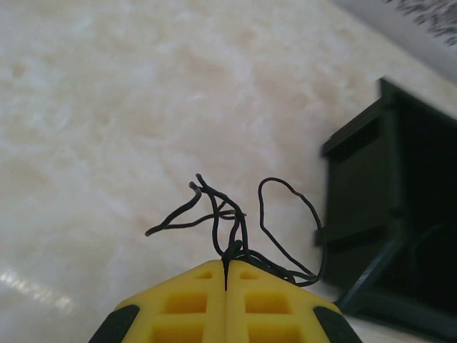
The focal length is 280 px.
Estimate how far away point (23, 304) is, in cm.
14.9
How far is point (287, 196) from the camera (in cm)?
24.1
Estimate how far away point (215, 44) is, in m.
0.29
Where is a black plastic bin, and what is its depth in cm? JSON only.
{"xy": [390, 228], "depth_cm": 16.3}
